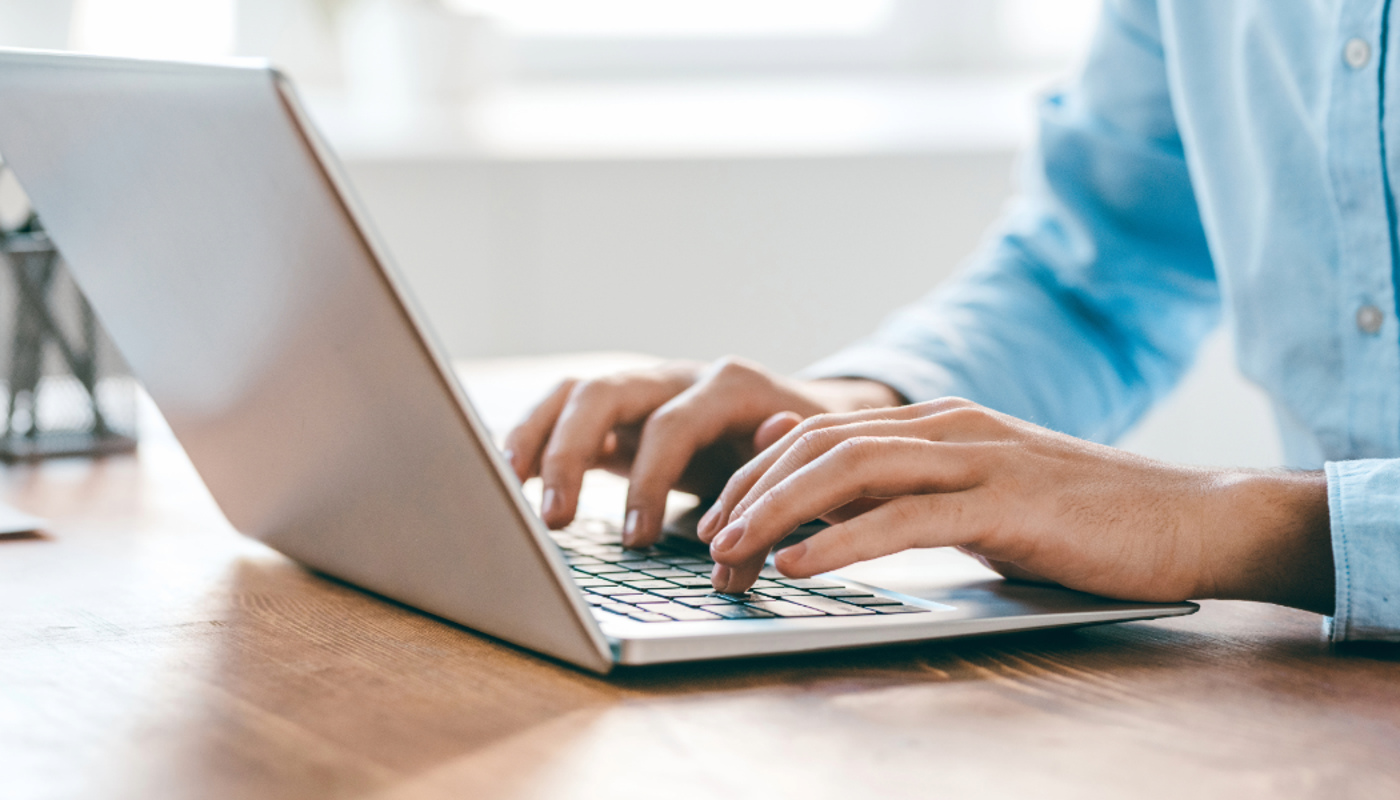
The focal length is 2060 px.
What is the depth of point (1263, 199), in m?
1.041
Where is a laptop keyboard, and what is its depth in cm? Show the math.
Position in the image: (691, 584)
Edges: (564, 559), (926, 610)
Size in the image = sqrt((926 - 564)^2 + (610 - 559)^2) = 366 px
True size: about 13.1 cm
Depth = focal length * true size / size in the image = 2060 * 13.1 / 366 = 73.7 cm
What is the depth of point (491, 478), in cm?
64.5
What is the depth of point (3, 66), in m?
0.727
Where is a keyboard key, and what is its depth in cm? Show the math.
Position in the image: (678, 611)
Edges: (638, 606), (718, 618)
Size in the image = sqrt((718 - 638)^2 + (618 - 606)^2) = 81 px
True size: about 2.7 cm
Depth = focal length * true size / size in the image = 2060 * 2.7 / 81 = 68.7 cm
